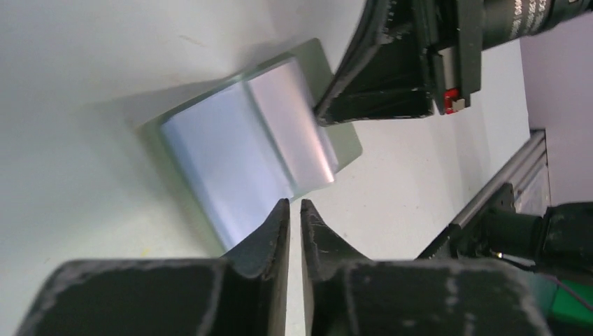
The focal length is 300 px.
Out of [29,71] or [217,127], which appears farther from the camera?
[217,127]

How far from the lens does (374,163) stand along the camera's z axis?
0.990 ft

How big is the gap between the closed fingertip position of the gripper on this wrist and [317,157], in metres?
0.081

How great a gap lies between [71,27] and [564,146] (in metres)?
0.789

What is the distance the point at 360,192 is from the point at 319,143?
8.8 cm

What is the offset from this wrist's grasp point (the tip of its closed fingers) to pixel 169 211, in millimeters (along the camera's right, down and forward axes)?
(-79, 8, 38)

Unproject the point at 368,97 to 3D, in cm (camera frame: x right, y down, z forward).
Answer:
(4.8, -4.9, 20.5)

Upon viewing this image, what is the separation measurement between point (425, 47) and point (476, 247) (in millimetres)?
357

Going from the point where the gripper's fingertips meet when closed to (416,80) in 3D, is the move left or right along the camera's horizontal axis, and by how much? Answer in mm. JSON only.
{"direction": "right", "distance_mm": 74}

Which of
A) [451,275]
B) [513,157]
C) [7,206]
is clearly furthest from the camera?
[513,157]

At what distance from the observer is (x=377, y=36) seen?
0.161m

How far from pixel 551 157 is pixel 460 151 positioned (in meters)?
0.375

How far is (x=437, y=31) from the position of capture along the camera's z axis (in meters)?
0.153

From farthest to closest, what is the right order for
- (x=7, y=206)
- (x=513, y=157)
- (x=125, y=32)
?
(x=513, y=157) → (x=125, y=32) → (x=7, y=206)

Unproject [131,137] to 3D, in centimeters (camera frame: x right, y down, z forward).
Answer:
(-9.7, -1.8, 17.3)

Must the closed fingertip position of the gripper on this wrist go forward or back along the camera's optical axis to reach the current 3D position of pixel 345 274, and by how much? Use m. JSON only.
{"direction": "back", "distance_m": 0.116}

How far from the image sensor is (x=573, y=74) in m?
0.541

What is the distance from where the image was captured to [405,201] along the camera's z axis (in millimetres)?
335

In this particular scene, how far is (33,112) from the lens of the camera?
14.8 cm

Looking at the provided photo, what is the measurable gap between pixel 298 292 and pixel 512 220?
337 mm

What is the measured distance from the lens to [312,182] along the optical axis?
233 millimetres

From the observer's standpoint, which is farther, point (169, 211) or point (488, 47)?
point (169, 211)

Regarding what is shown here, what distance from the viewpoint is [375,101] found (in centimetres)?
20.7

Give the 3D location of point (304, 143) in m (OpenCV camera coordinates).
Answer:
(0.005, -0.019, 0.223)

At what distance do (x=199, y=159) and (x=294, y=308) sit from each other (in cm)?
14.6

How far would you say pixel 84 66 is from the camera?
0.159m

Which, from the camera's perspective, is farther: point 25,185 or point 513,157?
point 513,157
